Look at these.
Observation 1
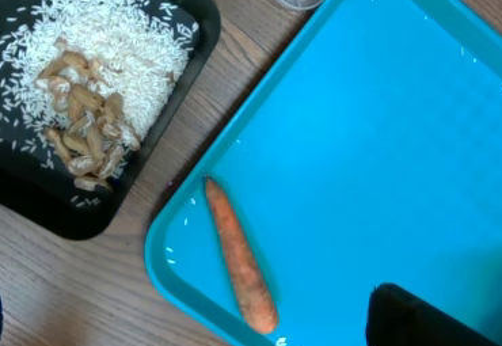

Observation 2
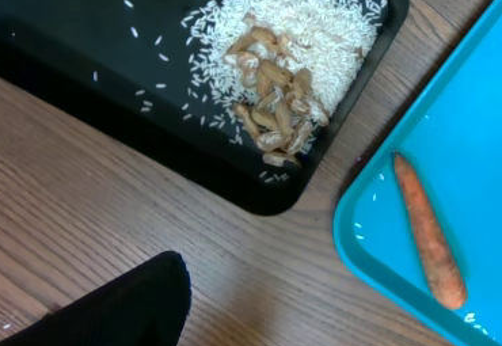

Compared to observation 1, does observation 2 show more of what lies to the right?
no
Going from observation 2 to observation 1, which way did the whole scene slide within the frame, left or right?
left
